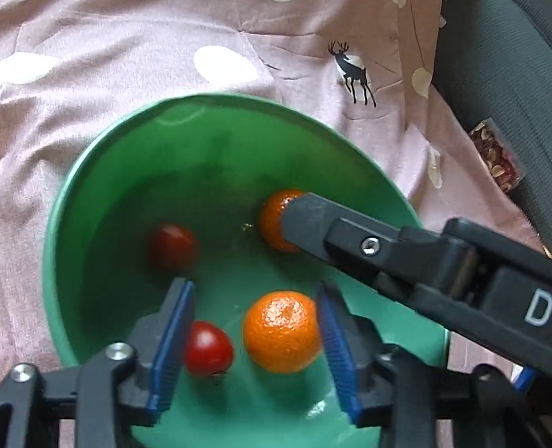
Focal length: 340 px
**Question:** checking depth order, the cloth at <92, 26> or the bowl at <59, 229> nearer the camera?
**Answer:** the bowl

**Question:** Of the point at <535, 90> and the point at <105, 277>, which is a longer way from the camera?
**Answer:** the point at <535, 90>

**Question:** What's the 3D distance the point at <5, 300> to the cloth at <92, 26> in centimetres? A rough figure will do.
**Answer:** 27 centimeters

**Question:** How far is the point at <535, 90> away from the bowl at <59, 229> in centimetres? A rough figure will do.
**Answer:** 74 centimeters

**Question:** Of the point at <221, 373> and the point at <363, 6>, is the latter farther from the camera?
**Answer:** yep

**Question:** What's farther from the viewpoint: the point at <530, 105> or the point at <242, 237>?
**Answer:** the point at <530, 105>

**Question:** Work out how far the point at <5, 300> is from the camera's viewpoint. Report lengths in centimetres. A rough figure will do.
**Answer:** 12 centimeters

